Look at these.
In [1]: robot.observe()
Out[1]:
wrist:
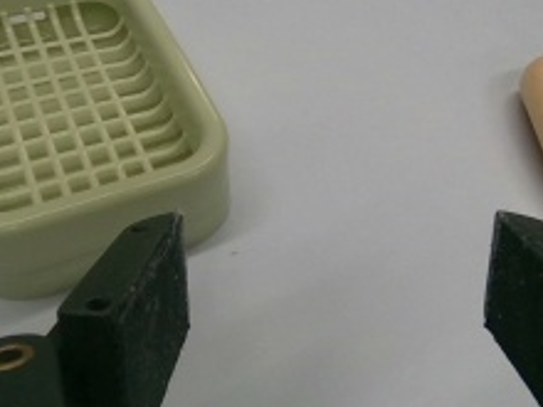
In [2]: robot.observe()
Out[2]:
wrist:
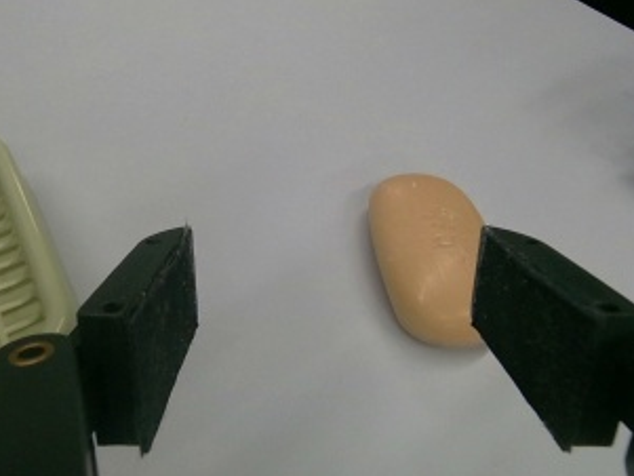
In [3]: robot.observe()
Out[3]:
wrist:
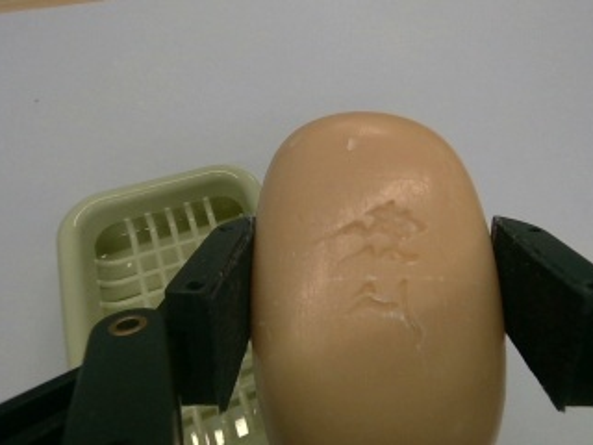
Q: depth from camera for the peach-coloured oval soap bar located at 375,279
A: 3.0 inches
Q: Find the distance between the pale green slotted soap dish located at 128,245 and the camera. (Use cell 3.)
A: 7.3 inches
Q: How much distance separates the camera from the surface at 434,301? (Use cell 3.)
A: 2.9 inches
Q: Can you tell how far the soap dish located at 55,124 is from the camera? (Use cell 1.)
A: 7.3 inches
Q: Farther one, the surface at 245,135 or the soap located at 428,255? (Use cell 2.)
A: The surface at 245,135
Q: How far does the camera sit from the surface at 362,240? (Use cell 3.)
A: 3.1 inches
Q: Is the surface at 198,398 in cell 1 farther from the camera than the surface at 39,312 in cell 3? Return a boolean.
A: False
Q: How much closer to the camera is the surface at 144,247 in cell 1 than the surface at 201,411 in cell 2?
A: 3.3 inches
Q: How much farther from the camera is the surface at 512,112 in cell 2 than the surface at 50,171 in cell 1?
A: 5.9 inches
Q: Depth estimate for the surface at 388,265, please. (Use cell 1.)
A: 7.1 inches
